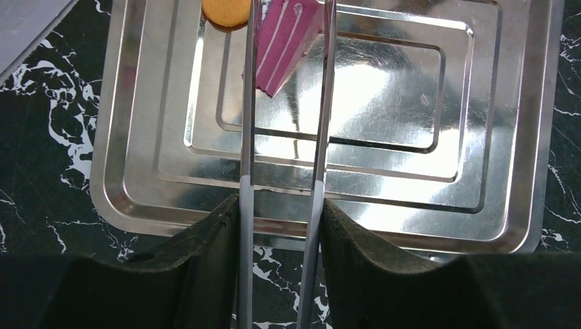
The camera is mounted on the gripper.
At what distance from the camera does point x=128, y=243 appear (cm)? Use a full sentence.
In this image, the depth of point x=128, y=243 is roughly 22.8 cm.

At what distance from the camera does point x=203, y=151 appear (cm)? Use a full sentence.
In this image, the depth of point x=203, y=151 is roughly 23.1 cm.

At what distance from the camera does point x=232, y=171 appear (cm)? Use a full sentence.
In this image, the depth of point x=232, y=171 is roughly 23.2 cm.

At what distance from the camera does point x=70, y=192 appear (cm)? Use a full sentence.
In this image, the depth of point x=70, y=192 is roughly 22.7 cm.

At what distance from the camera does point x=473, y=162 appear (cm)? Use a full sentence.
In this image, the depth of point x=473, y=162 is roughly 23.9 cm.

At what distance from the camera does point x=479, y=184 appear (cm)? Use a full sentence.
In this image, the depth of point x=479, y=184 is roughly 23.9 cm.

